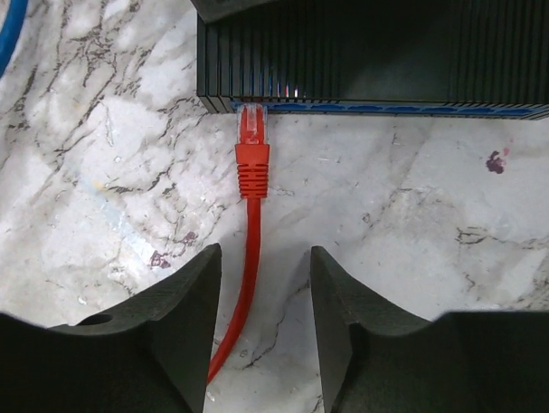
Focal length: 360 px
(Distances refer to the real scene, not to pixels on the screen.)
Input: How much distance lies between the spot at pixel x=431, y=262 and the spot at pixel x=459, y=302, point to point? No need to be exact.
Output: About 1 inch
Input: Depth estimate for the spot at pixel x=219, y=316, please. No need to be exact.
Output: About 6 inches
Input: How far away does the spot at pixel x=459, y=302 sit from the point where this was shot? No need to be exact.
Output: About 6 inches
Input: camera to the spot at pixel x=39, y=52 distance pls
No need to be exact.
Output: About 6 inches
